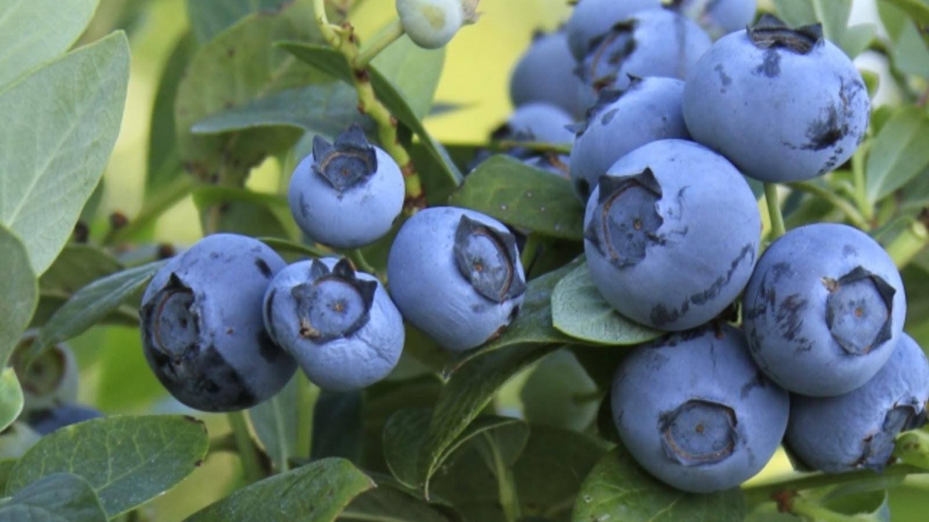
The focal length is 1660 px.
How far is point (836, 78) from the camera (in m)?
0.14
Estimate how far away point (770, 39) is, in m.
0.15
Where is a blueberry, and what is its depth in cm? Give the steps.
Position in the image: (672, 234)
Edges: (661, 329), (681, 140)
Size in the image = √((681 - 661)² + (329 - 140)²) = 190 px
Actual size ≈ 1.6 cm
Depth = focal length × actual size / size in the image = 1660 × 1.6 / 190 = 14.0 cm
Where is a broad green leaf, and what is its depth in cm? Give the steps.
Position in the image: (118, 456)
Edges: (14, 469), (207, 445)
Size in the image = √((207 - 14)² + (469 - 445)²) = 194 px
Actual size ≈ 1.7 cm
Depth = focal length × actual size / size in the image = 1660 × 1.7 / 194 = 14.5 cm
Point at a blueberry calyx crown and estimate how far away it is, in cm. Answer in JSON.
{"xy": [626, 217], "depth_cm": 14.0}
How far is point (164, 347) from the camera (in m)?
0.15
